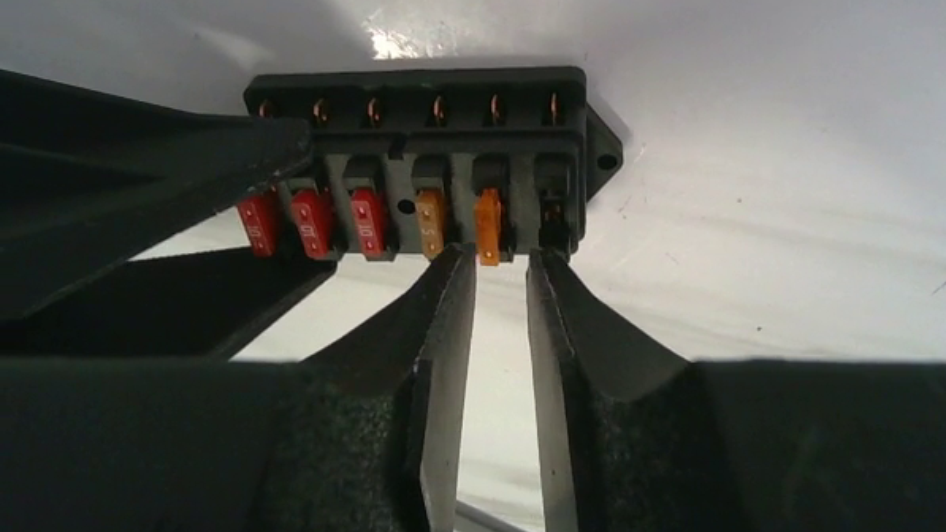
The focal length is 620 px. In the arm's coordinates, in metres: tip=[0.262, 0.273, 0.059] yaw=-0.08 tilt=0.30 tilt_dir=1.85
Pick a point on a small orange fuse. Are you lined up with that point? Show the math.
Small orange fuse: at (487, 205)
Where the gripper would land: (492, 236)
Error right in the image ≈ -0.002 m
Error up in the image ≈ 0.010 m
Image right, in the arm's axes = (cos(yaw), sin(yaw)) = (cos(-0.08), sin(-0.08)) = (0.997, -0.080)
Image up, in the arm's axes = (-sin(yaw), cos(yaw)) = (0.080, 0.997)
Move = error right · image right + error up · image up = -0.002 · (0.997, -0.080) + 0.010 · (0.080, 0.997) = (-0.001, 0.010) m
Target = tip + move = (0.262, 0.273) + (-0.001, 0.010) = (0.261, 0.283) m
Length of the move = √((-0.001)² + 0.010²) = 0.010 m
Lined up (within 0.02 m)? 0.010 < 0.02, so yes
